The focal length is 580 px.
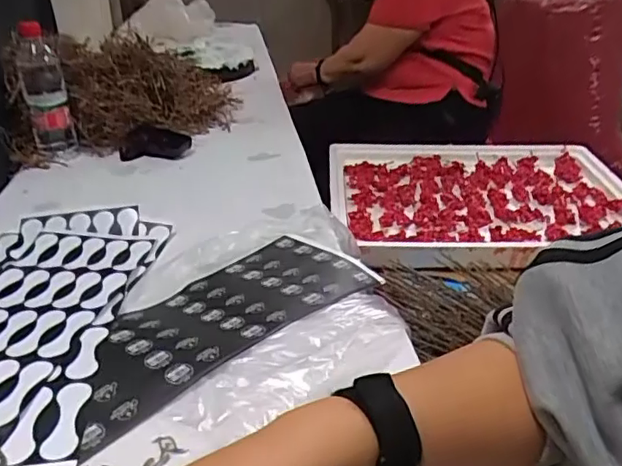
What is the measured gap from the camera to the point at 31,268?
638mm

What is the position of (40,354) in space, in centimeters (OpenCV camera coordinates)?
(-23.0, 10.3, 49.6)

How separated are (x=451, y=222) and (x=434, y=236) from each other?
6.9 centimetres

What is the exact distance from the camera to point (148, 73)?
3.466 ft

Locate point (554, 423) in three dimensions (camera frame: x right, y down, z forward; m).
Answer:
(0.132, 0.103, 0.317)

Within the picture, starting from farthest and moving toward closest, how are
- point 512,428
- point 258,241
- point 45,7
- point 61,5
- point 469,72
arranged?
point 61,5
point 469,72
point 45,7
point 258,241
point 512,428

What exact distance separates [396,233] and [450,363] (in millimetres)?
709

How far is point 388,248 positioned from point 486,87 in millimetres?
720

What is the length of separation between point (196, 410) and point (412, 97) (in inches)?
47.01

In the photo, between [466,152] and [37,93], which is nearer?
[37,93]

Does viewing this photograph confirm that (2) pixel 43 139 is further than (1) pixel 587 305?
Yes

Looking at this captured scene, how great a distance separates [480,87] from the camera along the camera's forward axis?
1491 millimetres

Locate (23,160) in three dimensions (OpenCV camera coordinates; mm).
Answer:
(-464, -117, 942)

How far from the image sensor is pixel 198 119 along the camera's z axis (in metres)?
1.089

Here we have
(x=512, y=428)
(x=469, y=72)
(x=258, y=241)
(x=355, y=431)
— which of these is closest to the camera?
(x=355, y=431)

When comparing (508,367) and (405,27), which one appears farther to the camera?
(405,27)

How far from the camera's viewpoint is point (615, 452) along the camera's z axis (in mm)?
303

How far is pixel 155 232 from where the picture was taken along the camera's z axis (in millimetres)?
706

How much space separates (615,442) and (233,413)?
246mm

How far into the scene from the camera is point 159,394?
17.58 inches

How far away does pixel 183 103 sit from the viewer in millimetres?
1096

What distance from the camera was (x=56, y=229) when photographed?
70.6cm

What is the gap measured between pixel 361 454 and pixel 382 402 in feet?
0.097
